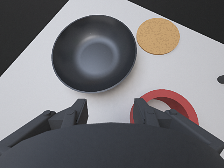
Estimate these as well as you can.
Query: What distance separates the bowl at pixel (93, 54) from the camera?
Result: 25.7 cm
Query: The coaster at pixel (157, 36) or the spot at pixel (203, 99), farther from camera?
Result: the coaster at pixel (157, 36)
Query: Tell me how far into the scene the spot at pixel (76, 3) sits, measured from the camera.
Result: 30.3 cm
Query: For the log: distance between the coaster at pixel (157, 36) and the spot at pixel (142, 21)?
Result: 5.9 cm
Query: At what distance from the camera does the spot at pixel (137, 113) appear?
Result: 8.1 cm
